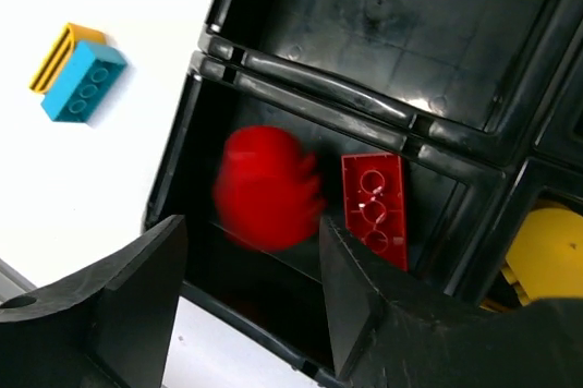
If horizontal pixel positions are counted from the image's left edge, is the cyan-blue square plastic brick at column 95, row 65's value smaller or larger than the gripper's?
smaller
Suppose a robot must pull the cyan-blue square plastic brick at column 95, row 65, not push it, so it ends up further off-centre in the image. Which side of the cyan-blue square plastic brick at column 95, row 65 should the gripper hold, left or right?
left
